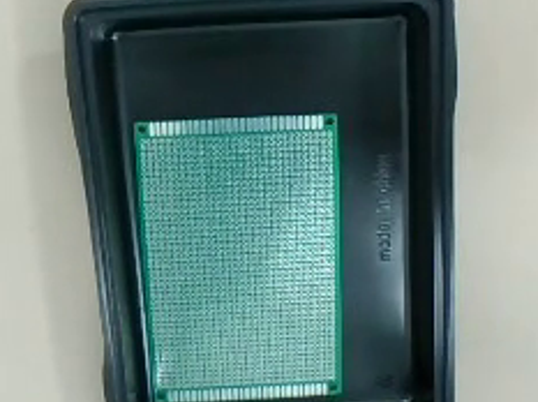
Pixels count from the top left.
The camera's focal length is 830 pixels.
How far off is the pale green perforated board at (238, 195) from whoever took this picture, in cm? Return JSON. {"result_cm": 32.5}
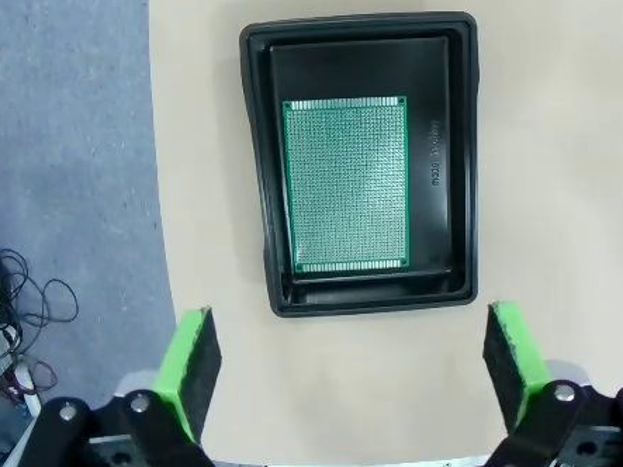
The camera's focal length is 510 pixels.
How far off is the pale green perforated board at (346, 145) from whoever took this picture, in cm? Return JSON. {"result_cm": 32.6}
